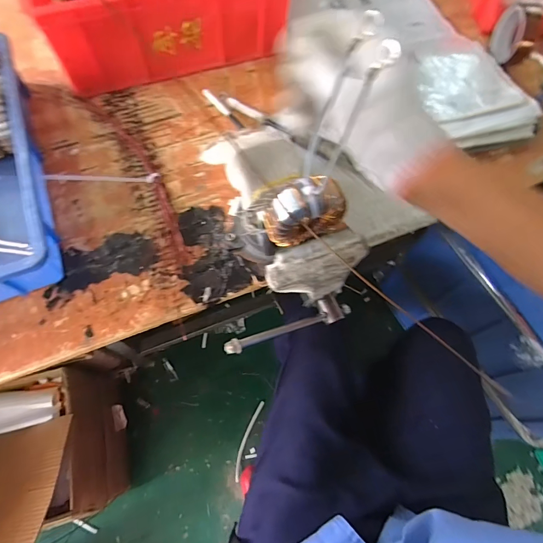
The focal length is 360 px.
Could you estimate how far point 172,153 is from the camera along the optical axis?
1.827ft

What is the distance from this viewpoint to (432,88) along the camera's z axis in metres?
0.591

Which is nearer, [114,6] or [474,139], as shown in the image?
[114,6]

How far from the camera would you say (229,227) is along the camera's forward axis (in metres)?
0.511

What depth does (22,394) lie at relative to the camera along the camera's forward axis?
0.837m

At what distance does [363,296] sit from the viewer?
1.287 m

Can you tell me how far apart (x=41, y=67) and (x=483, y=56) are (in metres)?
0.772

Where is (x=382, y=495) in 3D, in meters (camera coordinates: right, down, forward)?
(0.152, 0.308, 0.495)

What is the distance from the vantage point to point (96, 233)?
49.8cm

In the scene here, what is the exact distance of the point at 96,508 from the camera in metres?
0.805

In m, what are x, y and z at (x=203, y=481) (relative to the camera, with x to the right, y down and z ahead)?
(-0.197, 0.606, 1.027)

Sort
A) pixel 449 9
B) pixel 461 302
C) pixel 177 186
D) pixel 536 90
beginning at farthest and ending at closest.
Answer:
pixel 461 302 → pixel 449 9 → pixel 536 90 → pixel 177 186

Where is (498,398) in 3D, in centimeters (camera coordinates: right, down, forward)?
(56.7, 31.8, 90.2)

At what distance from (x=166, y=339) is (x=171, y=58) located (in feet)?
2.564

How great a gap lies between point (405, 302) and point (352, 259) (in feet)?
2.808

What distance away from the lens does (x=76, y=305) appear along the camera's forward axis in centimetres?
45.7

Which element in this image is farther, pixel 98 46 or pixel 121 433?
pixel 121 433

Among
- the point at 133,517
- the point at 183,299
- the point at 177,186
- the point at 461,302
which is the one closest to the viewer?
the point at 183,299

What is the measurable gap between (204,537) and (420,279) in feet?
3.047

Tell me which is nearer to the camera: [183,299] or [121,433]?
[183,299]

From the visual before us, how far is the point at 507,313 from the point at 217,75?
0.736 metres

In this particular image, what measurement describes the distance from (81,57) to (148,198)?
0.243 meters

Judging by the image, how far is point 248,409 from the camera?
3.598ft
